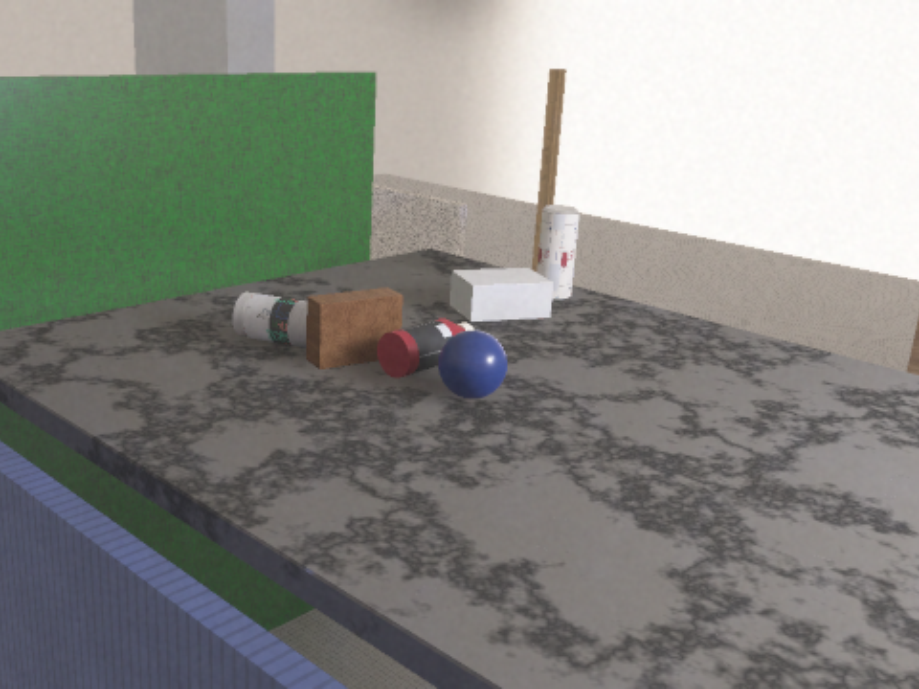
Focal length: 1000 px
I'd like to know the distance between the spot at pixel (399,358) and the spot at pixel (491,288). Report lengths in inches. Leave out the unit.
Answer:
11
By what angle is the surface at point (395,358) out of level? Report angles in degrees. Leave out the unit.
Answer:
90
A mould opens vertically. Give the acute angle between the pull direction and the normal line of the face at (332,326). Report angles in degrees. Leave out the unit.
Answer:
90
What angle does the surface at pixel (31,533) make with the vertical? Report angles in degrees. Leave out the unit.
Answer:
0
